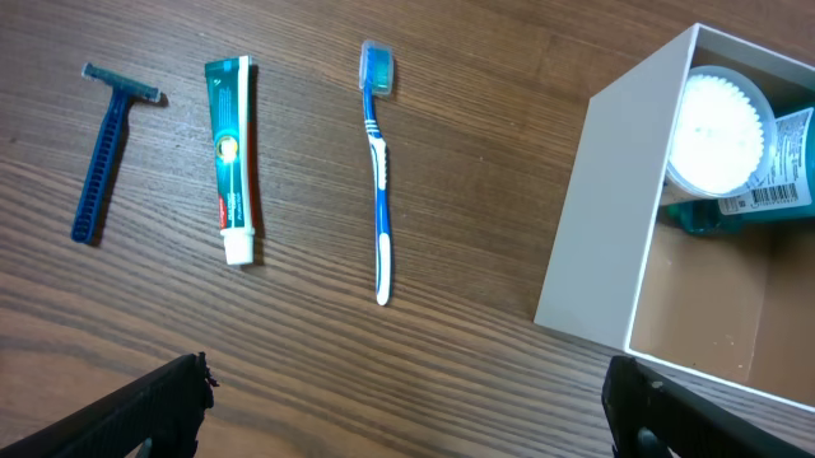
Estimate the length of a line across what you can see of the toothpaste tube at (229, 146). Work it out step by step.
True span: about 14.3 cm
Edge pixels: (227, 59), (232, 264)
Span in the image = sqrt((232 - 227)^2 + (264 - 59)^2) = 205 px
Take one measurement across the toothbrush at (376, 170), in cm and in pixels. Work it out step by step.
True span: about 18.2 cm
Edge pixels: (376, 42), (376, 295)
Span in the image = 295 - 42 = 253 px
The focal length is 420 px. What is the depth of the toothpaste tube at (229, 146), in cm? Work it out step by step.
Depth = focal length * true span / span in the image = 420 * 14.3 / 205 = 29.3 cm
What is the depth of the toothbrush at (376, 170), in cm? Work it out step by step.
Depth = focal length * true span / span in the image = 420 * 18.2 / 253 = 30.2 cm
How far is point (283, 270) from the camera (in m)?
0.28
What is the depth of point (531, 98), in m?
0.32
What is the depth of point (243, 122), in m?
0.28
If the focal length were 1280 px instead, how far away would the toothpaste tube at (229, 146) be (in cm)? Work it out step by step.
Depth = focal length * true span / span in the image = 1280 * 14.3 / 205 = 89.3 cm
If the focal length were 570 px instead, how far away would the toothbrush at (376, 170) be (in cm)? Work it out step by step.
Depth = focal length * true span / span in the image = 570 * 18.2 / 253 = 41.0 cm
